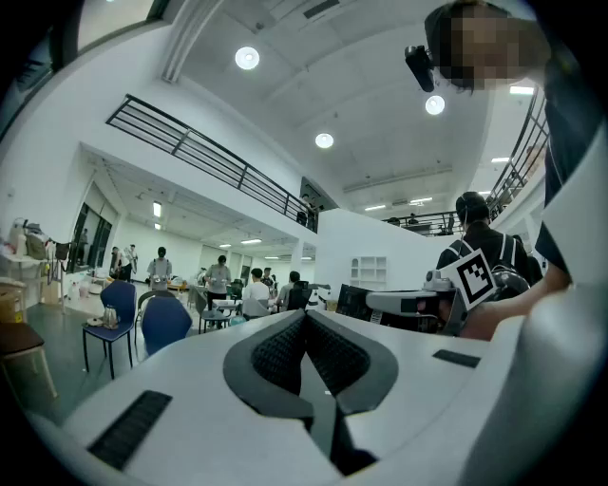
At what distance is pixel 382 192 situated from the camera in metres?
7.642

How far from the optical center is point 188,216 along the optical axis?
406.7 cm

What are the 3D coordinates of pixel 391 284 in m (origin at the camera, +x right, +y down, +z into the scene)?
(2.399, 1.169, 3.564)

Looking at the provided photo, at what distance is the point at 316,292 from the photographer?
4169 mm

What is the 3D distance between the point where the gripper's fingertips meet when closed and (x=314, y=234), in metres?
5.523

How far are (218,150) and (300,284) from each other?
12.318 ft

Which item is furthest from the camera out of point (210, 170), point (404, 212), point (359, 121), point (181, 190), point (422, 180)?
point (404, 212)

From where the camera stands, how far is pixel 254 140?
3800mm

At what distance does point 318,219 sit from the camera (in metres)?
5.807

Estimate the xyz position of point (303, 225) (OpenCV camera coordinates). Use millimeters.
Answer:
(-83, -665, 5535)

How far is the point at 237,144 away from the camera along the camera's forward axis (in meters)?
3.330

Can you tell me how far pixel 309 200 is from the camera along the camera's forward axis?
6488mm

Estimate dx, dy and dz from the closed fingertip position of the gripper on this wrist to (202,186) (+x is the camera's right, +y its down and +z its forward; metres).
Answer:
(-2.106, -1.200, 2.346)

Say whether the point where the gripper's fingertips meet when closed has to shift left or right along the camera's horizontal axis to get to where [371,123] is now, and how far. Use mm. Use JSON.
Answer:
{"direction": "right", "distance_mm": 2406}

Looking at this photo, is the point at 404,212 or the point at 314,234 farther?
the point at 404,212

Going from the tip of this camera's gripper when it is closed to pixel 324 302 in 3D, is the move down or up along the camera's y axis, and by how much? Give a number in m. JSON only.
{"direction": "down", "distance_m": 1.777}

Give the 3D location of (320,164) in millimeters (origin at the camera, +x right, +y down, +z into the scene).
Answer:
(700, -3651, 6210)

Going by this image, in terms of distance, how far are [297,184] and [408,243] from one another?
14.515ft

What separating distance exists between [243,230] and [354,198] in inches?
273.15

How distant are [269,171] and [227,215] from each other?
192.0cm

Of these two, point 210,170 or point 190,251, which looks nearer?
point 210,170

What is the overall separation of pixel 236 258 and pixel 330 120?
833.5 cm

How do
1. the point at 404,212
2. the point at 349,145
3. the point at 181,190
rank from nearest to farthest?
the point at 181,190 < the point at 349,145 < the point at 404,212

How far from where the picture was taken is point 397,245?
3.832 m

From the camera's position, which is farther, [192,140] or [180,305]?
[192,140]

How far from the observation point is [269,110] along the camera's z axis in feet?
12.160

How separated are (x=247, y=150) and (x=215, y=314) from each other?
422.0 centimetres
